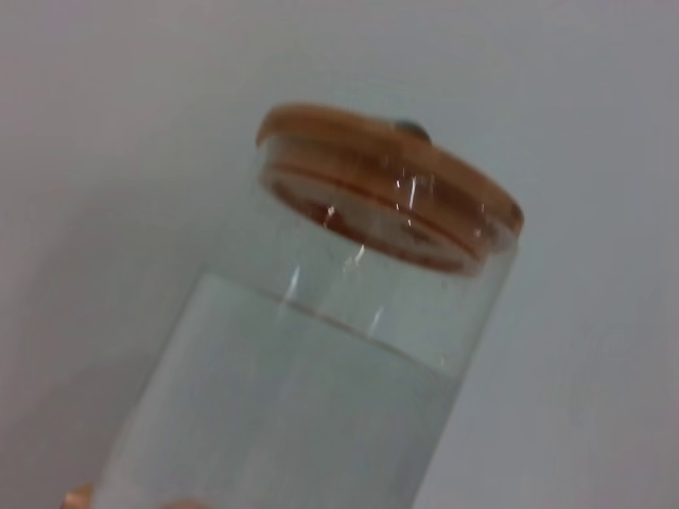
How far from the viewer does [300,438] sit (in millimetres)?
273

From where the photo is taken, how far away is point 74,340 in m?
0.40

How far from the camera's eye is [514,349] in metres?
0.60

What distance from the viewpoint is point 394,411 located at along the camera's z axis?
0.28m

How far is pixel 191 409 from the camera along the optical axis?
282 mm

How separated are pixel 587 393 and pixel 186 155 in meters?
0.48

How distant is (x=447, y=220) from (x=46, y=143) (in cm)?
23.9

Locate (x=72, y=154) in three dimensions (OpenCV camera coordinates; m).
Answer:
(-0.153, -0.061, 0.385)

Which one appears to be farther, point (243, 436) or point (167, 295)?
point (167, 295)

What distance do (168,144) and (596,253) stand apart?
42.4 cm

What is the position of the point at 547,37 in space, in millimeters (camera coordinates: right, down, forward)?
(180, -184, 545)

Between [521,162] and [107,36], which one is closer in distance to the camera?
[107,36]

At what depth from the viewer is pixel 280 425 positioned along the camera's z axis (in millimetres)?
273

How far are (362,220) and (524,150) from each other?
29.8 centimetres

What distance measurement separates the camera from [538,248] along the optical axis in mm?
585

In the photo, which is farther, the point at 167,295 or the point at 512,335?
the point at 512,335

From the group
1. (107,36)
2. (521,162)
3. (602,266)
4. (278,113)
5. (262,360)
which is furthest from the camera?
(602,266)

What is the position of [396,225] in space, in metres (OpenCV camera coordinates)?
(0.029, -0.015, 0.297)

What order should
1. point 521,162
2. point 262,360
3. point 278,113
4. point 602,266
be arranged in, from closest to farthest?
point 262,360 < point 278,113 < point 521,162 < point 602,266

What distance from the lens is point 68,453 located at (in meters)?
0.41

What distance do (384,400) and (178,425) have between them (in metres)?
0.09

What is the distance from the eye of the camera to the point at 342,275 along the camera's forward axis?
1.039 ft

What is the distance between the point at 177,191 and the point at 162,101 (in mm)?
57
